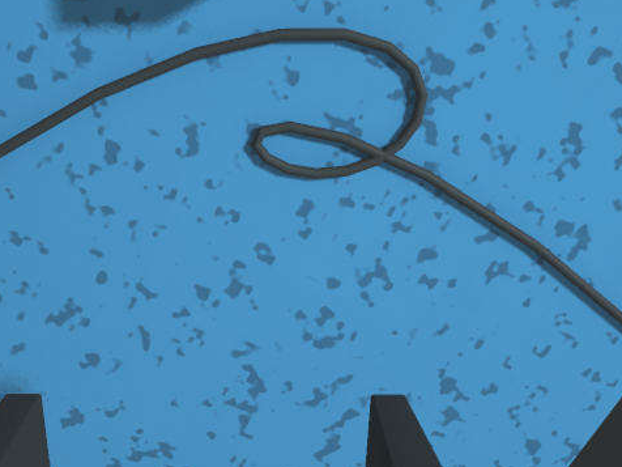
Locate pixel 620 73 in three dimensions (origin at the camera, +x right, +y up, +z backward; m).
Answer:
(0.102, 0.053, -0.212)

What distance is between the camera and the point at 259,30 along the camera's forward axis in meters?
0.195

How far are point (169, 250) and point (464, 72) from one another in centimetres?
11.7

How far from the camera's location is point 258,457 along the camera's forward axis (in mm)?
257

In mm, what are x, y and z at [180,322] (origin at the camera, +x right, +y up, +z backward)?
(-48, -33, -231)

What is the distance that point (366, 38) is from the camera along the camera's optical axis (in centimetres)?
19.6

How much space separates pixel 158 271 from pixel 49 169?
5.1 cm

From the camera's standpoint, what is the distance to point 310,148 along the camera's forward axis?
21.1 centimetres

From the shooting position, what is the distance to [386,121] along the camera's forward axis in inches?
8.28

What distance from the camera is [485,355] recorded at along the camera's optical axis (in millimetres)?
249

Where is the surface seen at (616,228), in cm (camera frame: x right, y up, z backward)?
(11.0, 0.2, -23.4)

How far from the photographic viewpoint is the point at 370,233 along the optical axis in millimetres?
225

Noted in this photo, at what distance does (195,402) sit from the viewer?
0.802 feet

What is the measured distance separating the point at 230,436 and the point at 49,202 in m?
0.116

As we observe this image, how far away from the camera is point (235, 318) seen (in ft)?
0.763
